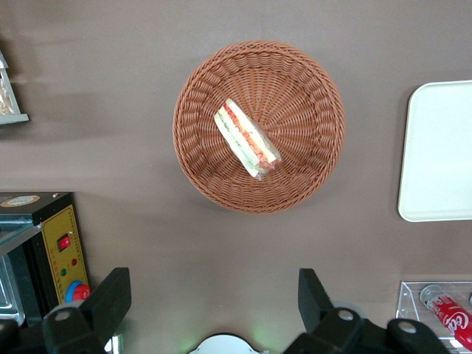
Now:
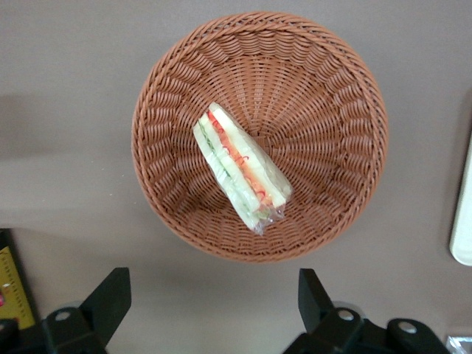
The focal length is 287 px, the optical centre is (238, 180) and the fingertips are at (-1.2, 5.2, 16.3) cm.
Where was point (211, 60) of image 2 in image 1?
[227, 70]
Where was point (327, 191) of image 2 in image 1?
[307, 163]
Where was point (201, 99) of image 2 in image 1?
[220, 96]
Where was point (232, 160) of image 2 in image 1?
[241, 135]
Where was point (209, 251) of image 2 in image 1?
[223, 205]
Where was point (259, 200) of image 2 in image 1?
[259, 158]
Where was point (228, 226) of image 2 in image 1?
[236, 188]
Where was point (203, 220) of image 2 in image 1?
[218, 184]
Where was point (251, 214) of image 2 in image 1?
[253, 167]
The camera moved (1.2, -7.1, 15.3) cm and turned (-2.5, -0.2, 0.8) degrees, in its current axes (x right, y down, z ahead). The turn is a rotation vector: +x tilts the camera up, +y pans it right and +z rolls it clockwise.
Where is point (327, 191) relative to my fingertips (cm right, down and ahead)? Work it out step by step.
Match in image 1: (307, 163)
Lens distortion: small
With the camera's turn undone = (307, 163) rotated by (2.5, 0.2, -0.8) degrees = (308, 149)
Disparity in y = 149 - 191 = -42 px
Pixels from centre = 149 - 180 = -31 px
Depth = (focal length * move down - pixels from centre * move ahead) / disparity = (287 * (-7.1) - (-31) * 15.3) / (-42) = (-2037.7 - (-474.3)) / (-42) = -1563.4 / (-42) = 37.2 cm
Right of the camera = (x - centre x) * depth / focal length = (327 - 238) * 37.2 / 287 = 11.5 cm
Down from the camera = (y - centre y) * depth / focal length = (191 - 180) * 37.2 / 287 = 1.4 cm
From the fingertips = (right, down, depth) - fingertips = (11.5, 1.4, 37.2) - (-1.2, 5.2, 16.3) = (12.7, -3.8, 20.9) cm
Between the fingers? no
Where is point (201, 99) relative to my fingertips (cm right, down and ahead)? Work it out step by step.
Match in image 1: (220, 96)
Lens distortion: small
With the camera's turn undone = (220, 96) rotated by (2.5, 0.2, -0.8) degrees = (219, 82)
Disparity in x = 219 - 201 = 18 px
Pixels from centre = 219 - 238 = -19 px
Depth = (focal length * move right - pixels from centre * move ahead) / disparity = (287 * 1.2 - (-19) * 15.3) / 18 = (344.4 - (-290.7)) / 18 = 635.1 / 18 = 35.3 cm
Right of the camera = (x - centre x) * depth / focal length = (201 - 238) * 35.3 / 287 = -4.6 cm
Down from the camera = (y - centre y) * depth / focal length = (99 - 180) * 35.3 / 287 = -10.0 cm
From the fingertips = (right, down, depth) - fingertips = (-4.6, -10.0, 35.3) - (-1.2, 5.2, 16.3) = (-3.4, -15.2, 19.0) cm
Between the fingers? no
